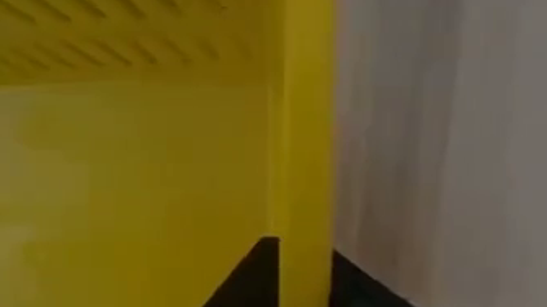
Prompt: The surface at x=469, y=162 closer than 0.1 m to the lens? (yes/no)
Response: No

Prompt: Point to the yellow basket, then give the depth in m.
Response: x=49, y=203, 0.15 m

